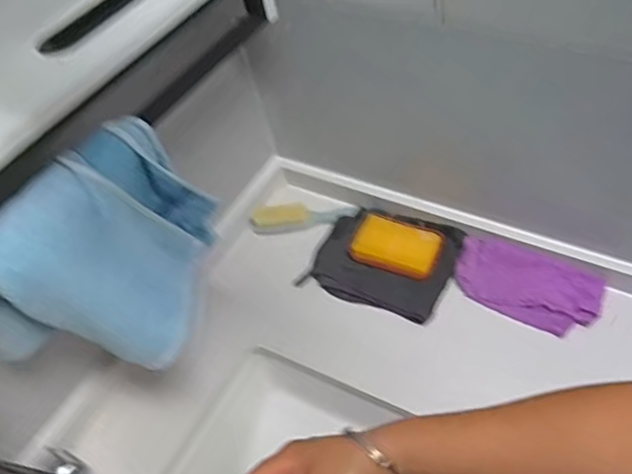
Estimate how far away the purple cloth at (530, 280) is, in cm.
74.7
